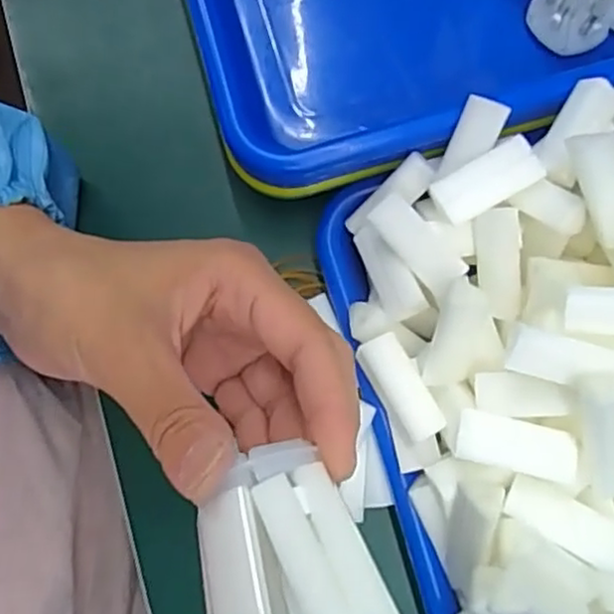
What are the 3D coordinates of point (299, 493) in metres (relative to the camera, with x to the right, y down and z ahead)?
(-0.001, 0.050, 0.196)

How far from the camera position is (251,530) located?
0.624 ft

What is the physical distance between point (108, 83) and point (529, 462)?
2.128 ft

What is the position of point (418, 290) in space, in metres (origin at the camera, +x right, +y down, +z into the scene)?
(0.048, -0.009, 0.279)

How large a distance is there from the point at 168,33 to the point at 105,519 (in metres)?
0.517

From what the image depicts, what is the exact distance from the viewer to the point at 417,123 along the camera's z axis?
0.287 metres

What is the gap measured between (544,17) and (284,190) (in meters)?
0.151

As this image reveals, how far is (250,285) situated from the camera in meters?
0.225

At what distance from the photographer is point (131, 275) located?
23.0 centimetres

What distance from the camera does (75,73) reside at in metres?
0.737

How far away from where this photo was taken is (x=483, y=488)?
0.861ft

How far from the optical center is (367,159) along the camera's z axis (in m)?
0.294

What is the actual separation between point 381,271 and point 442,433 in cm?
7.1

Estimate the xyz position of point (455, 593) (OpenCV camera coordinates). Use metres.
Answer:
(0.064, 0.117, 0.294)

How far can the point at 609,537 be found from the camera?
0.850 ft

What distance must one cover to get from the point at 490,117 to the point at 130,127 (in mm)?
582

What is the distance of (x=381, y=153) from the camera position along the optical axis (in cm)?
29.3

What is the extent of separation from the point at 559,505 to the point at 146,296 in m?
0.175
